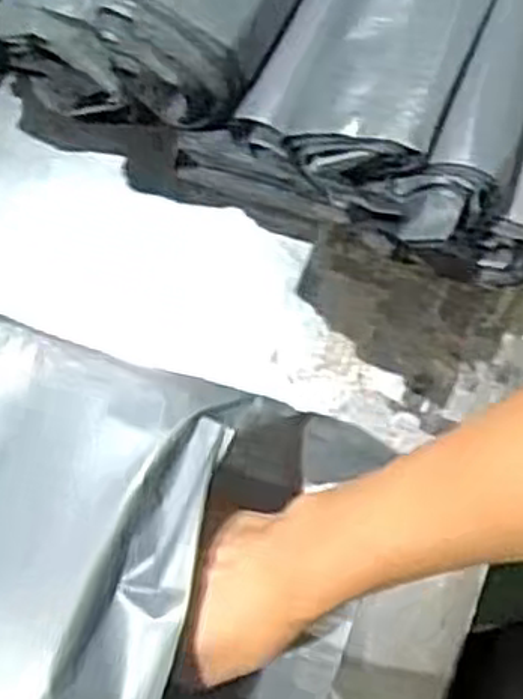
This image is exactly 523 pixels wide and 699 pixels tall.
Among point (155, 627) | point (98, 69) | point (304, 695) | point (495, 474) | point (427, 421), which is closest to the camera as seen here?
point (495, 474)

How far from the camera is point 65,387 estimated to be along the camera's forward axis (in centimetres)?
43.8

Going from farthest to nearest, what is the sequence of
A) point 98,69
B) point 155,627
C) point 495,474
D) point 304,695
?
point 98,69
point 304,695
point 155,627
point 495,474

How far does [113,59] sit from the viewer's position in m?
0.590

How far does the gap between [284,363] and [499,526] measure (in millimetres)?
246

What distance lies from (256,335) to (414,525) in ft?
0.783

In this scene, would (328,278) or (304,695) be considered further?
(328,278)

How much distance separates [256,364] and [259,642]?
20.3 centimetres

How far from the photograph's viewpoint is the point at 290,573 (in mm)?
395

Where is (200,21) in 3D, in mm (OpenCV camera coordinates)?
(-35, -191, 558)

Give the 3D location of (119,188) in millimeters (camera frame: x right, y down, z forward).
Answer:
(-92, -106, 638)

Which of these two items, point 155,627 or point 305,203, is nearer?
point 155,627

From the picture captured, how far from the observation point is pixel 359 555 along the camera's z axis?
0.375 metres

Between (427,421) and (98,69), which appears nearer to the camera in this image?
(427,421)

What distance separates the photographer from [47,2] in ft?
2.021

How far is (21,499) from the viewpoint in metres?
0.421

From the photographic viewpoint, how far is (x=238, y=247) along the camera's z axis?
614 millimetres

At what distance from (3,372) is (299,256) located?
0.223 metres

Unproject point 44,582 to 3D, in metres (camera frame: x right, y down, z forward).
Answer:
(-0.089, 0.096, 0.407)

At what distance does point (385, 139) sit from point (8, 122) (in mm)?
286

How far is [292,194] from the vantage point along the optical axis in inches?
24.09

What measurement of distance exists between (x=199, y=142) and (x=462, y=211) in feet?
0.633

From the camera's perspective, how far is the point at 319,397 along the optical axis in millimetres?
559
